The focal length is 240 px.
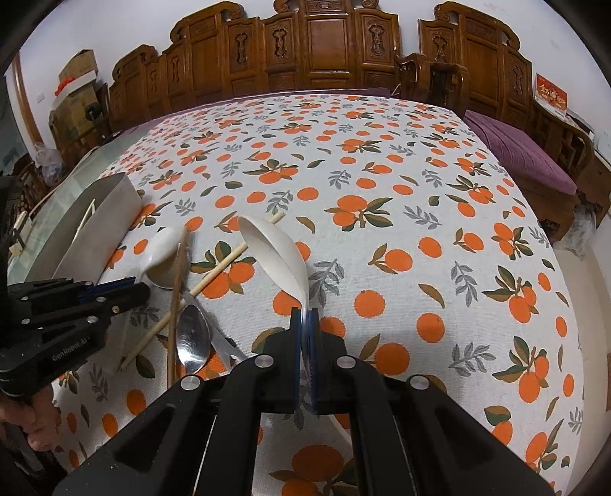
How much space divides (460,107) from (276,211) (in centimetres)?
65.8

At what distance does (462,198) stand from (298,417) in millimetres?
255

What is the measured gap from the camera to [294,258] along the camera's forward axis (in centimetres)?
13.5

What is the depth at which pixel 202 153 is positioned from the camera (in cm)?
32.5

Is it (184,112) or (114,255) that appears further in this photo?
(184,112)

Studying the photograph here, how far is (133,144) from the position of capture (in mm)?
472

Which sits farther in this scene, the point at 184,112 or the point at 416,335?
the point at 184,112

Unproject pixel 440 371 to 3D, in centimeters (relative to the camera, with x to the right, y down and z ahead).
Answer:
(8.5, 7.0, 11.5)

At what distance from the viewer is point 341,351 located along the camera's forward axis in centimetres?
9.0

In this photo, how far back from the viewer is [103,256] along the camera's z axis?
0.632 ft

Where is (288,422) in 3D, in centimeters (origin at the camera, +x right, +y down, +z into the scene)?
(-0.9, 9.3, 10.9)

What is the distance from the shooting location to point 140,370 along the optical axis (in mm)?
129

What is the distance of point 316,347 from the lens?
0.297 ft

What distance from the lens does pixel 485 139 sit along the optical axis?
49.9cm

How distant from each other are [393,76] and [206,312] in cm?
123.1

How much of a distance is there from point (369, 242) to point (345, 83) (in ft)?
3.657

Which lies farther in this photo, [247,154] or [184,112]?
[184,112]

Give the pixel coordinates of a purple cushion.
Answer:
[523,153]

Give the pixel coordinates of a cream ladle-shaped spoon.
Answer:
(275, 251)
